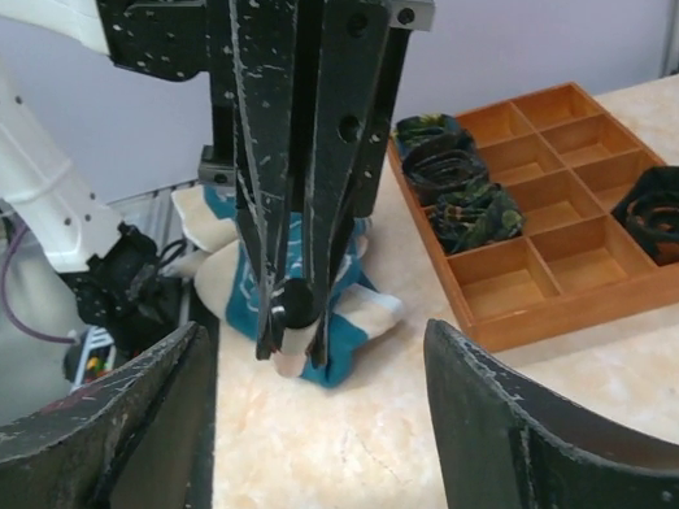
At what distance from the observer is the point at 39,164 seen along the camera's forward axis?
47.0 cm

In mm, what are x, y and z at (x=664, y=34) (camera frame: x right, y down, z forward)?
(465, -316, 804)

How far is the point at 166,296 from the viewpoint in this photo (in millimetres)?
643

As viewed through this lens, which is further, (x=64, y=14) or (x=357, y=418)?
(x=357, y=418)

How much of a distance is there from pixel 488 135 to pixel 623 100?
8.25 inches

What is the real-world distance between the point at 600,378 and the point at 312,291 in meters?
0.387

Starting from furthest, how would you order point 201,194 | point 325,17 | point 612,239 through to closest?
point 201,194, point 612,239, point 325,17

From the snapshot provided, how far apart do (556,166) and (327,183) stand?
51.2cm

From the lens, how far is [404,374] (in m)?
0.531

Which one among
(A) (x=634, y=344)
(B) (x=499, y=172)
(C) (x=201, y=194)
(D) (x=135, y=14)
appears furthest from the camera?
(C) (x=201, y=194)

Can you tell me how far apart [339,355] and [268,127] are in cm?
36.7

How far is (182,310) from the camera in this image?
66.1 cm

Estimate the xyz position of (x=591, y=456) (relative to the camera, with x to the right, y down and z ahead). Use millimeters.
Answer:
(29, 24, 65)

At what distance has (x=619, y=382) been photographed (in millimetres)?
475

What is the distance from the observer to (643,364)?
48.3cm

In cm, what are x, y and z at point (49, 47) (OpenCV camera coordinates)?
(-37.2, -26.6, 71.0)

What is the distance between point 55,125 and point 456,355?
81.3 centimetres

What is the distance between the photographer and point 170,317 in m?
0.633

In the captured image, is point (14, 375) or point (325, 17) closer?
point (325, 17)

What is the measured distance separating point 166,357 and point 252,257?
4.52 inches

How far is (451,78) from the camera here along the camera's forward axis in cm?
80.7

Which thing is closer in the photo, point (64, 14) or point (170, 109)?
point (64, 14)

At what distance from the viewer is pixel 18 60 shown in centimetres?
71.4
